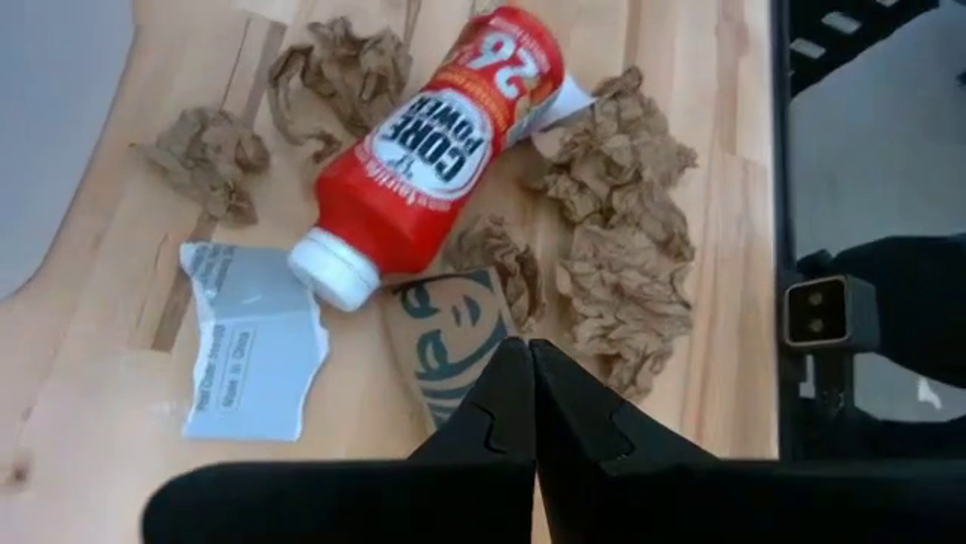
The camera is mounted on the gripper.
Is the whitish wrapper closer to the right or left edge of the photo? Left.
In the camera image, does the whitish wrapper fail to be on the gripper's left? No.
